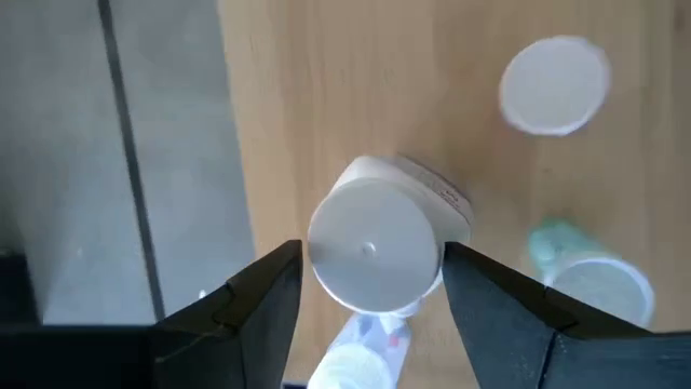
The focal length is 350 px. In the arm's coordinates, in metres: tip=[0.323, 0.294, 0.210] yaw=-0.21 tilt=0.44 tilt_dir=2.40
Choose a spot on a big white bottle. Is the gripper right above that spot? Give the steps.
Big white bottle: at (378, 243)
Where the gripper would land: (380, 258)
Gap right in the picture ≈ 0.003 m
Gap up in the picture ≈ 0.007 m
Picture right, in the arm's axes = (cos(yaw), sin(yaw)) = (cos(-0.21), sin(-0.21)) = (0.978, -0.208)
Picture up, in the arm's axes = (-sin(yaw), cos(yaw)) = (0.208, 0.978)
Move = gap right * picture right + gap up * picture up = 0.003 * (0.978, -0.208) + 0.007 * (0.208, 0.978) = (0.004, 0.006) m
Goal = tip + move = (0.323, 0.294) + (0.004, 0.006) = (0.327, 0.300) m
Distance to move = sqrt(0.004^2 + 0.006^2) = 0.007 m
Lined up (within 0.02 m)? 0.007 < 0.02, so yes
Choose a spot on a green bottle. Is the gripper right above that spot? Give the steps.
Green bottle: at (590, 276)
Where the gripper would land: (380, 258)
Gap right in the picture ≈ 0.059 m
Gap up in the picture ≈ -0.003 m
Picture right, in the arm's axes = (cos(yaw), sin(yaw)) = (cos(-0.21), sin(-0.21)) = (0.978, -0.208)
Picture up, in the arm's axes = (-sin(yaw), cos(yaw)) = (0.208, 0.978)
Move = gap right * picture right + gap up * picture up = 0.059 * (0.978, -0.208) + (-0.003) * (0.208, 0.978) = (0.057, -0.015) m
Goal = tip + move = (0.323, 0.294) + (0.057, -0.015) = (0.380, 0.279) m
Distance to move = sqrt(0.057^2 + (-0.015)^2) = 0.059 m
Lined up (within 0.02 m)? 0.059 >= 0.02, so no
